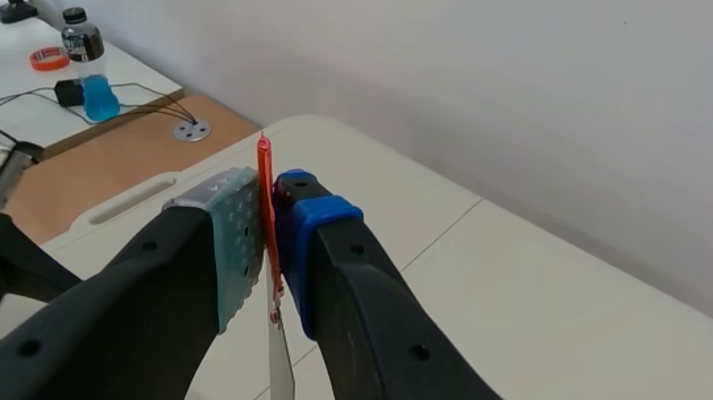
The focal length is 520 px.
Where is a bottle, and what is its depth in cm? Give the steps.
Pixel: (81, 36)
Edges: (72, 8), (107, 119)
Size in pixels = √((107 - 72)² + (119 - 8)²) = 116 px
Real size ≈ 22.5 cm
Distance = focal length · real size / size in pixels = 520 · 22.5 / 116 = 100.9 cm
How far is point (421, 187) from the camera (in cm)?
57.6
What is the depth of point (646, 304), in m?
0.453
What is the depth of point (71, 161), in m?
0.972
